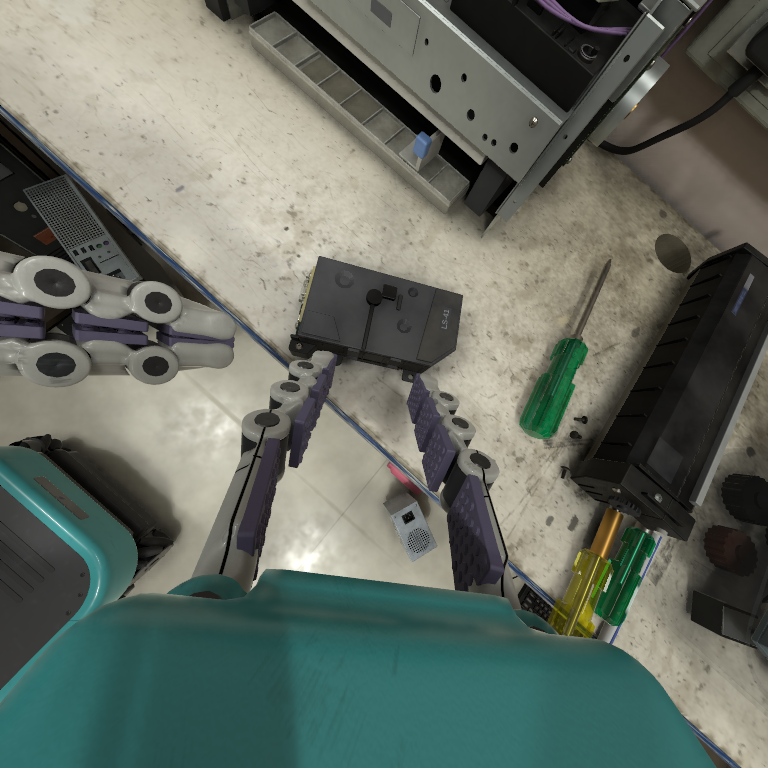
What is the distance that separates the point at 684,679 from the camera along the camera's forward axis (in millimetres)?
203

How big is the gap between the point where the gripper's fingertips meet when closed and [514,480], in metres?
0.140

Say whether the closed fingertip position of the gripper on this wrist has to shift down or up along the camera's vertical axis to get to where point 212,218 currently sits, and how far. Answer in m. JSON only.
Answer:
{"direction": "up", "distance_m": 0.131}

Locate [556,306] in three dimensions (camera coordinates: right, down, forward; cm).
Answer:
(15.6, -7.0, 24.5)

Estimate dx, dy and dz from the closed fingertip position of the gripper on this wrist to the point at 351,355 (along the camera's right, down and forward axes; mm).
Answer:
(-17, -25, 39)

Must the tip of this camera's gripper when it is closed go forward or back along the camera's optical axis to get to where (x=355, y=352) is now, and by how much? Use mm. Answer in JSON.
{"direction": "forward", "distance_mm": 30}

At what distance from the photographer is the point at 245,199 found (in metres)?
0.212

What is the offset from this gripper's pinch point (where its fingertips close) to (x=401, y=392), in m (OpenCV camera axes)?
(0.019, 0.001, 0.056)

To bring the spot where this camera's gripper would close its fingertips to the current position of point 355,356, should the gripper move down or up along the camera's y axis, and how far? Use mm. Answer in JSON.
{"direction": "up", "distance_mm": 25}

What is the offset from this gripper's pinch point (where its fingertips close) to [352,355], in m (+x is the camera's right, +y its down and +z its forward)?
(-0.016, -0.025, 0.038)

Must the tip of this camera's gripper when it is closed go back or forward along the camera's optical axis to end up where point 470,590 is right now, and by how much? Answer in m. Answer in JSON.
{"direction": "back", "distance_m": 0.080}

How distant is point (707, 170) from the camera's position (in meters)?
0.266

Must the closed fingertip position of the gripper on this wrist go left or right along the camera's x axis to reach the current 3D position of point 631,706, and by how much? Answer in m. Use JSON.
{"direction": "right", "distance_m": 0.038}

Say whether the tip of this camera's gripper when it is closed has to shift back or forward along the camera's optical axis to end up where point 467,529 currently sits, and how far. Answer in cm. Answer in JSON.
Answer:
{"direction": "back", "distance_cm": 6.9}

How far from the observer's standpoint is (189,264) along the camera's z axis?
0.642 ft

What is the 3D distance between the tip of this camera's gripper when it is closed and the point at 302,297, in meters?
0.093

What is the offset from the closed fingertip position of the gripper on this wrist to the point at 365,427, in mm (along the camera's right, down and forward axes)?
(-7, 26, 47)
